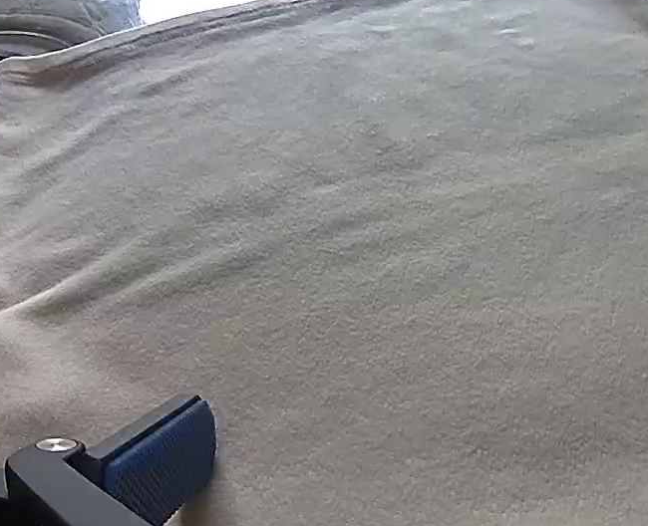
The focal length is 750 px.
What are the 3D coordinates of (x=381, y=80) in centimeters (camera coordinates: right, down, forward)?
(2.0, -6.6, 26.1)

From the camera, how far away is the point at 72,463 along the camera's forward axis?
9.9 cm

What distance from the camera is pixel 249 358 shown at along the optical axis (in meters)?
0.174

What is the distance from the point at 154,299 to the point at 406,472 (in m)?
0.083

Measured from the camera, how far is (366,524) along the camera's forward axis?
0.138 metres

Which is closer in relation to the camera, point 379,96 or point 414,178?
point 414,178

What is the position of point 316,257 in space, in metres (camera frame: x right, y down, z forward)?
(-0.002, -0.001, 0.198)

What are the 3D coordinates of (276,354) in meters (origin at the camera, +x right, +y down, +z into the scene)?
(-0.011, 0.021, 0.174)

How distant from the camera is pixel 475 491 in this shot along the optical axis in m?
0.141

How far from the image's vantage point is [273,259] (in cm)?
19.9

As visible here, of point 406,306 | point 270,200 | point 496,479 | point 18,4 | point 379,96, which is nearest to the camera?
point 496,479

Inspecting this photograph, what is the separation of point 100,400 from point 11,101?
170 millimetres

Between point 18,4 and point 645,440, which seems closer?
point 645,440

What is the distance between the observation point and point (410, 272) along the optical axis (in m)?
0.189

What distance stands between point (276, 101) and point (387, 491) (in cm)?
15.7

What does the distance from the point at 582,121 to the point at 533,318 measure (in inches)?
3.57

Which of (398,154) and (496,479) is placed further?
(398,154)

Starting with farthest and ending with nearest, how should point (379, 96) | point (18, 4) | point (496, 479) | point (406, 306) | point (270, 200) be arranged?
1. point (18, 4)
2. point (379, 96)
3. point (270, 200)
4. point (406, 306)
5. point (496, 479)

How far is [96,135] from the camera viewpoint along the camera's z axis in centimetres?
25.7

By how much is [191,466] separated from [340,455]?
0.032 metres

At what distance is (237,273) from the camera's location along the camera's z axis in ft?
0.646

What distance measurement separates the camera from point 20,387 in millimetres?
167

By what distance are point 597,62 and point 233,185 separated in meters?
0.144
